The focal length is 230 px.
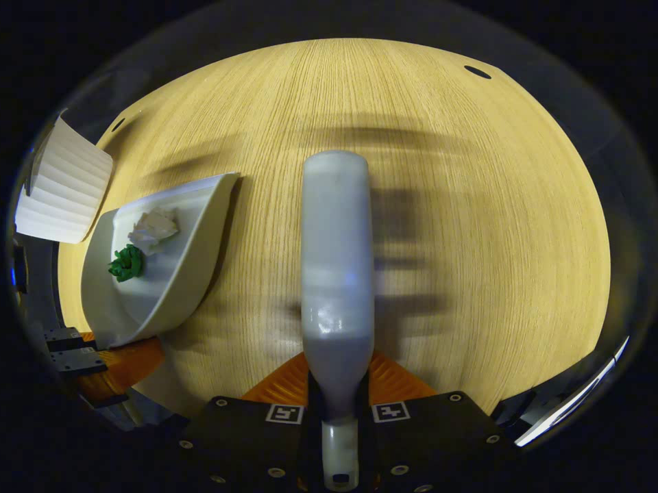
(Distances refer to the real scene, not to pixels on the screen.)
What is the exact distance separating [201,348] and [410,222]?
7.95 inches

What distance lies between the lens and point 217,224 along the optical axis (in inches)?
5.80

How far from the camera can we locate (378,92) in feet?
0.564

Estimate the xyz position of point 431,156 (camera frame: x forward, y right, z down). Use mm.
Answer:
(152, 84, -84)

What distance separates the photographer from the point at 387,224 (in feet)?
0.478

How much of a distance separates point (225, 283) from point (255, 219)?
0.060m

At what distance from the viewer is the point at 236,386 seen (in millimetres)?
134

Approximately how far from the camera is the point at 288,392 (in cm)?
8.3

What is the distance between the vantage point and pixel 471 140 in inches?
5.97

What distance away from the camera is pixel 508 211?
0.136 meters

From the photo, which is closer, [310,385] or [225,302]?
[310,385]

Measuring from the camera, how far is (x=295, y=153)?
16.5 cm

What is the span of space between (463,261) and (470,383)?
11.6cm

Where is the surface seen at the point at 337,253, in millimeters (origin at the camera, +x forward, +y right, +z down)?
(104, 4, 4)

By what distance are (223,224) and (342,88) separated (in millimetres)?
199

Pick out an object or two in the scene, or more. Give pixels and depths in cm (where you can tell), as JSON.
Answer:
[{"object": "dustpan", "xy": [165, 274], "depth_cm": 16.1}, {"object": "bin", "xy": [62, 192]}]

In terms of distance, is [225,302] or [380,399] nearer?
[380,399]
